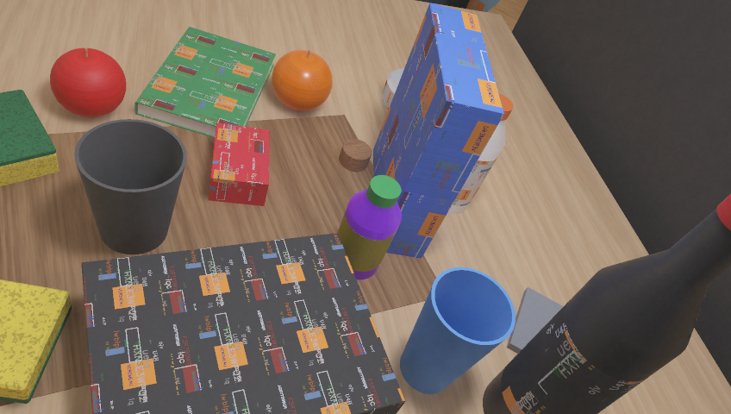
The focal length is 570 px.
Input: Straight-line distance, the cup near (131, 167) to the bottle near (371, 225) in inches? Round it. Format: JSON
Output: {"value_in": 9}
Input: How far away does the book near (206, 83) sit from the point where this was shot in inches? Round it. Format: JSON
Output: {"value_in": 28}
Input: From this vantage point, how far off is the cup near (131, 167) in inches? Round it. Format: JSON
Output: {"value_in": 21}
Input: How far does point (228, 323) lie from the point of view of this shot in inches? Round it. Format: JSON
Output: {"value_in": 18}
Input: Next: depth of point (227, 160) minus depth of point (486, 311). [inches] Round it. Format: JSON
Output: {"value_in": 4}
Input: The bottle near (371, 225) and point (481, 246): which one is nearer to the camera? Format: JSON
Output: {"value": "bottle near (371, 225)"}
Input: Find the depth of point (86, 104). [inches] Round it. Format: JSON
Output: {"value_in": 24}
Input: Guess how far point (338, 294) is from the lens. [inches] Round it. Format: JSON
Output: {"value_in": 20}
